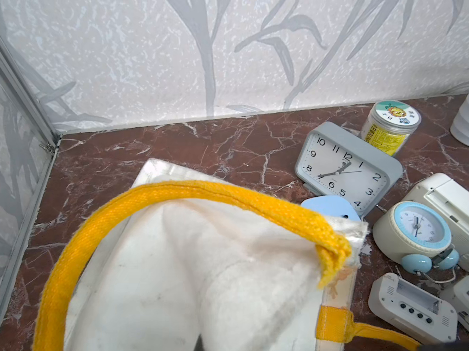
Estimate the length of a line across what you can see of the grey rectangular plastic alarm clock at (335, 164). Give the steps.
Physical size ≈ 14.7 cm
Edge pixels: (303, 146), (385, 193)
Size in pixels = √((385 - 303)² + (193 - 146)²) = 95 px
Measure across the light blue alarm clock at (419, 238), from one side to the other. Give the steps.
Physical size ≈ 9.3 cm
Edge pixels: (399, 263), (439, 215)
Size in pixels = √((439 - 399)² + (263 - 215)²) = 62 px
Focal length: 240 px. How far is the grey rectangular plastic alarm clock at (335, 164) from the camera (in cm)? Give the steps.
Depth = focal length · physical size / size in pixels = 240 · 14.7 / 95 = 37.1 cm
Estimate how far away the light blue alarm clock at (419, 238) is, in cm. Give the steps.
Depth = focal length · physical size / size in pixels = 240 · 9.3 / 62 = 36.0 cm
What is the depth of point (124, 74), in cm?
50.8
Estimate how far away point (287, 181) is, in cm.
46.8
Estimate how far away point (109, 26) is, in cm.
44.2
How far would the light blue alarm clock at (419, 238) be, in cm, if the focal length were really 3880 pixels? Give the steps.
Depth = focal length · physical size / size in pixels = 3880 · 9.3 / 62 = 582.0 cm
